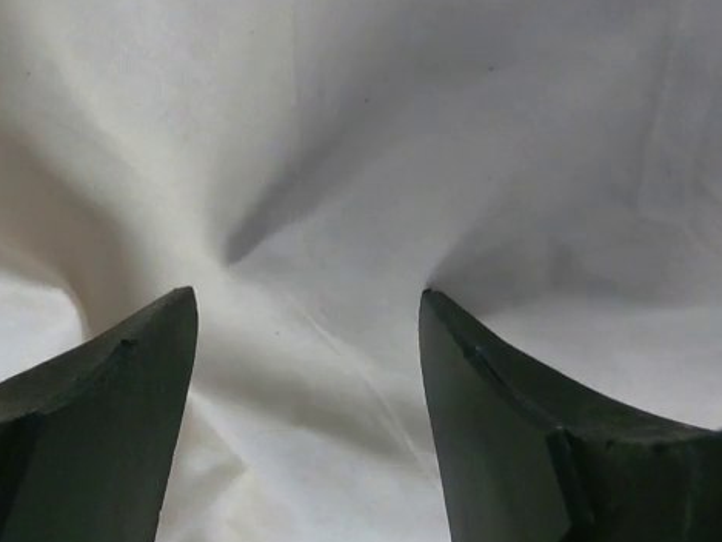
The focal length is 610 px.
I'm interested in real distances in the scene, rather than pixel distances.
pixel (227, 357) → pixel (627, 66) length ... 12.6 centimeters
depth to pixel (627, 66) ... 10.8 centimeters
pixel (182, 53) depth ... 12.4 centimeters
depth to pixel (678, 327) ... 13.6 centimeters
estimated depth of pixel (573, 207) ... 12.5 centimeters
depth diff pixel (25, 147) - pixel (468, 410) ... 5.0 centimeters
